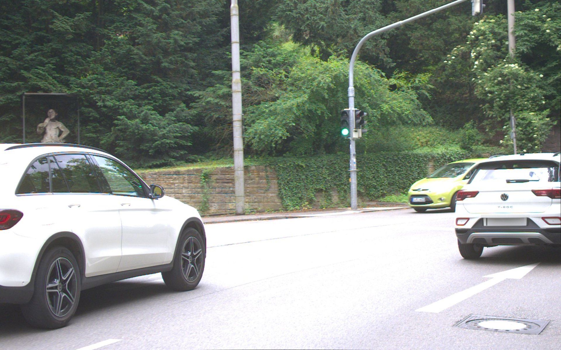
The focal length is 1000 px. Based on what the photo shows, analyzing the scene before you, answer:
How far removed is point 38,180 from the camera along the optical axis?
28.3 feet

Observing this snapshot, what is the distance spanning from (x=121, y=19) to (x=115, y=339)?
91.1ft

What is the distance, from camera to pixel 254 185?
106ft

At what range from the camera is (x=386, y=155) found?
34277mm

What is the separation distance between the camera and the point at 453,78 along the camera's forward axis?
126 ft

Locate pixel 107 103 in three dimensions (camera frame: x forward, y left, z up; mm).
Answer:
(33721, 5773, 2279)

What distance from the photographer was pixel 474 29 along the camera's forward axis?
1489 inches

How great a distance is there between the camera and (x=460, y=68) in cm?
3792

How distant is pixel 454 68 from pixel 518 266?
25.2 m

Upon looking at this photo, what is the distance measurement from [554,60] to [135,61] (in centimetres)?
1559

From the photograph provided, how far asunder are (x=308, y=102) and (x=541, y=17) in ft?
32.9

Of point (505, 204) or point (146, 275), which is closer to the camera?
point (146, 275)

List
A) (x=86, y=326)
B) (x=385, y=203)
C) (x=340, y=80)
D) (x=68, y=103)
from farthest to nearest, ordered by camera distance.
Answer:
(x=68, y=103) → (x=385, y=203) → (x=340, y=80) → (x=86, y=326)

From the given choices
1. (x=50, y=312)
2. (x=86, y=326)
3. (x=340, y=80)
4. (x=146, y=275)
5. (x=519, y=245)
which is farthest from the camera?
(x=340, y=80)

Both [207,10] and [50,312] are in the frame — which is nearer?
[50,312]

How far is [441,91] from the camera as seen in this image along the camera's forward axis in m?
40.9

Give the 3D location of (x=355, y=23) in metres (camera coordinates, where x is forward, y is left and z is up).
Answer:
(37.96, -2.92, 5.57)

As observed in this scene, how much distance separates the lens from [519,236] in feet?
44.2

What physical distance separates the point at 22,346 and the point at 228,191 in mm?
23839

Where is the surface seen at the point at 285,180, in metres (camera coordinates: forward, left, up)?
(32.65, -0.23, -0.30)

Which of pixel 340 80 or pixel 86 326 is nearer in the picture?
pixel 86 326

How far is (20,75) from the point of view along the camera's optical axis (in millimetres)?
35650

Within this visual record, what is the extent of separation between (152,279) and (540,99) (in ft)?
90.4
